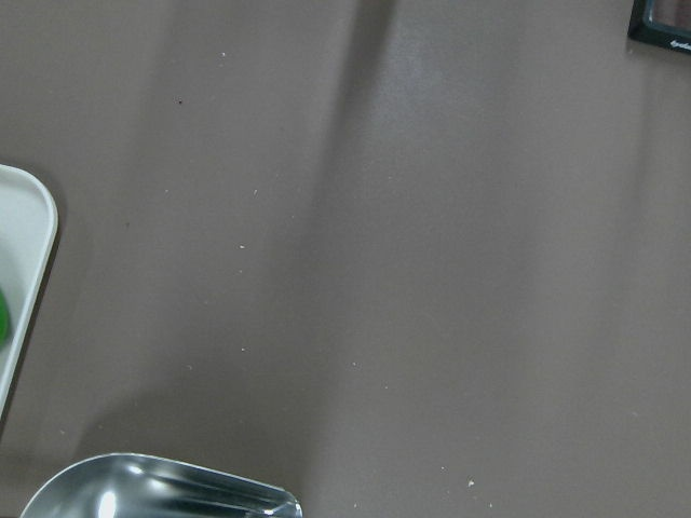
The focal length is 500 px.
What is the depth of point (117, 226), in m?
0.318
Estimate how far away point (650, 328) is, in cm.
31.1
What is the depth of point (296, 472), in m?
0.301
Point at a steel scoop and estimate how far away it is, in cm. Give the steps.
Pixel: (116, 485)
Edges: (43, 485), (272, 485)
Apparent span = 272 - 43 = 229 px
Real span ≈ 11.8 cm
Distance = focal length × real span / apparent span = 500 × 11.8 / 229 = 25.8 cm
